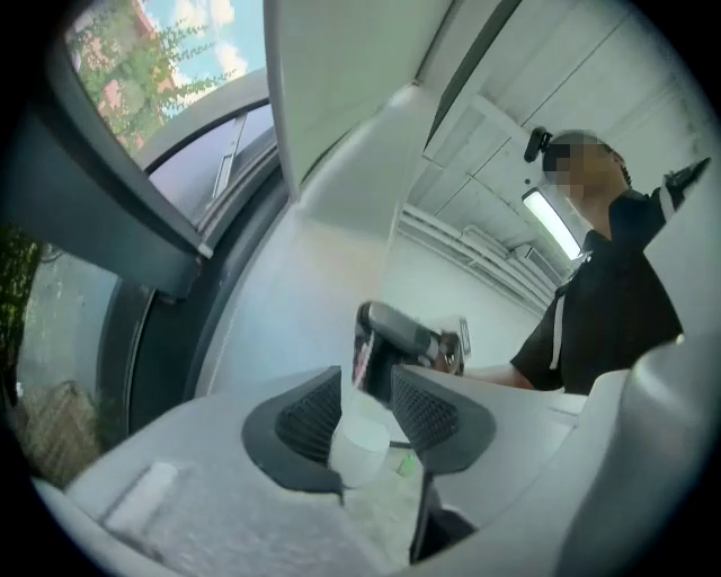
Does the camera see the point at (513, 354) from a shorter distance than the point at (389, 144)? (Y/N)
N
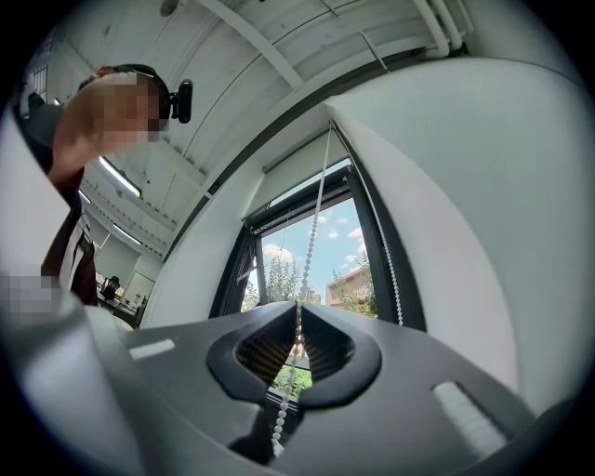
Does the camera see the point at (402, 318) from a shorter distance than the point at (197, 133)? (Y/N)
Y
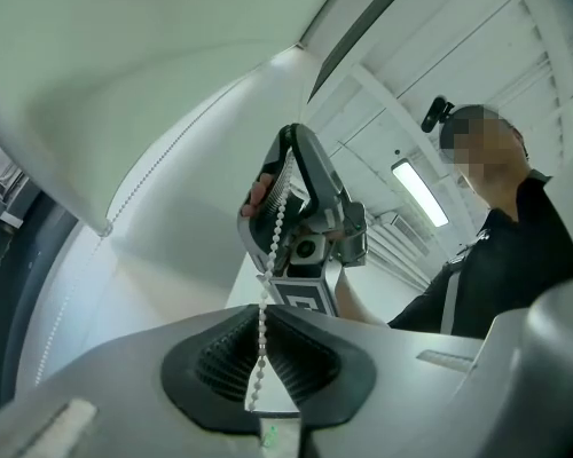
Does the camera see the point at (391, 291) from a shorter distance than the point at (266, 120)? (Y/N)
N
